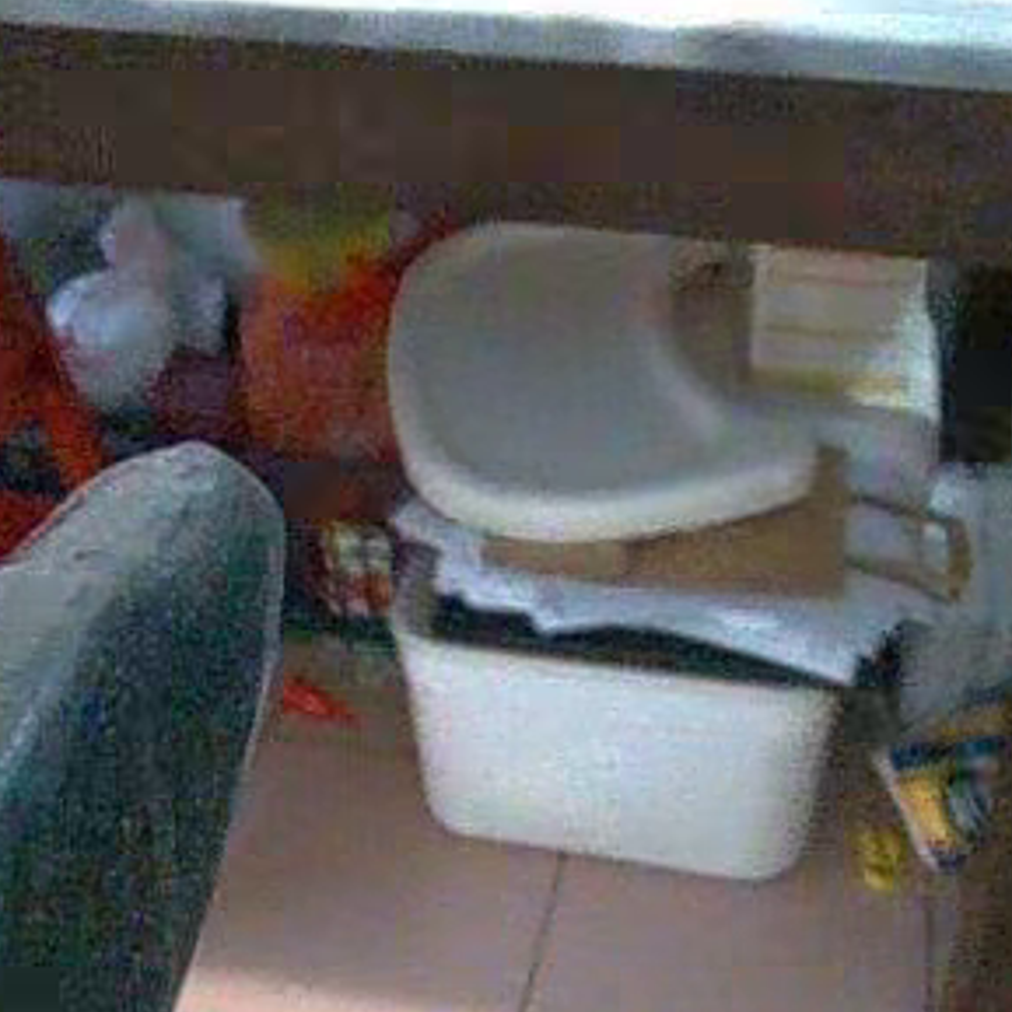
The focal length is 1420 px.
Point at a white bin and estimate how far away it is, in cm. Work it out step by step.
Pixel: (544, 744)
Endpoints: (408, 683), (811, 815)
Apparent size = sqrt((811 - 408)^2 + (815 - 683)^2) = 424 px
True size: about 29.6 cm
Depth = focal length * true size / apparent size = 1420 * 29.6 / 424 = 99.1 cm
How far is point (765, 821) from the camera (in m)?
0.998
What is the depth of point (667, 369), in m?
1.065
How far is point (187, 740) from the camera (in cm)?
8.2
